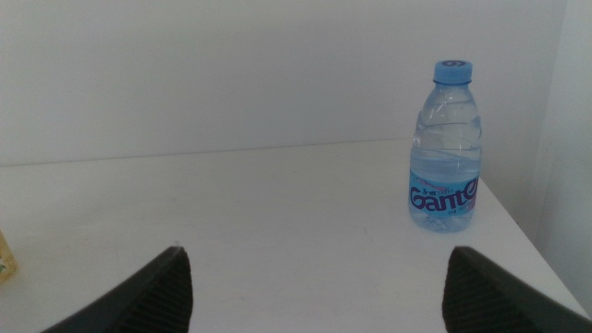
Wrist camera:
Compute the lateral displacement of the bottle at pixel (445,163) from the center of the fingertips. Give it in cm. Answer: right 12.9 cm
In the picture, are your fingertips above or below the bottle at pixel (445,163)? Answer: below
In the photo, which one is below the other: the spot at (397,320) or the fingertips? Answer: the spot at (397,320)
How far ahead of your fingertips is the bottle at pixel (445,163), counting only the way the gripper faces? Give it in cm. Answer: 25.9 cm
